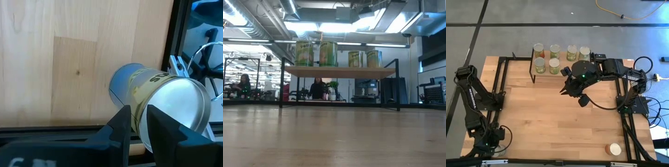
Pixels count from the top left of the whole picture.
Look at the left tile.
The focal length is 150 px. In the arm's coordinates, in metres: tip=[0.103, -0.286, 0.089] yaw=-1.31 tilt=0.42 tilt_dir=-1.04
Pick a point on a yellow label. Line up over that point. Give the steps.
Yellow label: at (145, 90)
Going straight down, the gripper lands at: (132, 108)
Offset right in the image ~ 0.014 m
Offset up in the image ~ 0.012 m
Image right, in the arm's axes = (cos(yaw), sin(yaw)) = (cos(-1.31), sin(-1.31)) = (0.258, -0.966)
Image up, in the arm's axes = (-sin(yaw), cos(yaw)) = (0.966, 0.258)
Move = offset right * image right + offset up * image up = 0.014 * (0.258, -0.966) + 0.012 * (0.966, 0.258) = (0.015, -0.010) m
Goal = tip + move = (0.103, -0.286) + (0.015, -0.010) = (0.118, -0.296) m
Length of the move = sqrt(0.015**2 + (-0.010)**2) = 0.018 m
Already lined up (within 0.02 m)? 0.018 < 0.02, so yes
